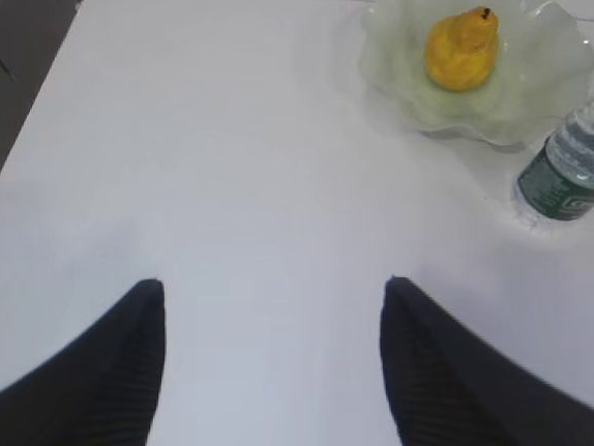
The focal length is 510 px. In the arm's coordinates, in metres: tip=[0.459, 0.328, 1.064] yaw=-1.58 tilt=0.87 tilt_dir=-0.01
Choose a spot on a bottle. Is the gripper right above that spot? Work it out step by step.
Bottle: pixel (556, 184)
Where the gripper would land: (267, 418)
Offset right in the image ~ 0.217 m
Offset up in the image ~ 0.157 m
Image right, in the arm's axes = (cos(yaw), sin(yaw)) = (cos(-1.58), sin(-1.58)) = (-0.009, -1.000)
Image up, in the arm's axes = (-sin(yaw), cos(yaw)) = (1.000, -0.009)
Move = offset right * image right + offset up * image up = 0.217 * (-0.009, -1.000) + 0.157 * (1.000, -0.009) = (0.155, -0.218) m
Target = tip + move = (0.459, 0.328) + (0.155, -0.218) = (0.614, 0.110) m
Length of the move = sqrt(0.155**2 + (-0.218)**2) = 0.267 m
Lined up (within 0.02 m)? 0.267 >= 0.02, so no
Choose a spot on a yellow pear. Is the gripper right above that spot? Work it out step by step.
Yellow pear: pixel (462, 42)
Where the gripper would land: (267, 418)
Offset right in the image ~ 0.176 m
Offset up in the image ~ 0.310 m
Image right, in the arm's axes = (cos(yaw), sin(yaw)) = (cos(-1.58), sin(-1.58)) = (-0.009, -1.000)
Image up, in the arm's axes = (-sin(yaw), cos(yaw)) = (1.000, -0.009)
Move = offset right * image right + offset up * image up = 0.176 * (-0.009, -1.000) + 0.310 * (1.000, -0.009) = (0.308, -0.179) m
Target = tip + move = (0.459, 0.328) + (0.308, -0.179) = (0.767, 0.149) m
Length of the move = sqrt(0.308**2 + (-0.179)**2) = 0.356 m
Lined up (within 0.02 m)? 0.356 >= 0.02, so no
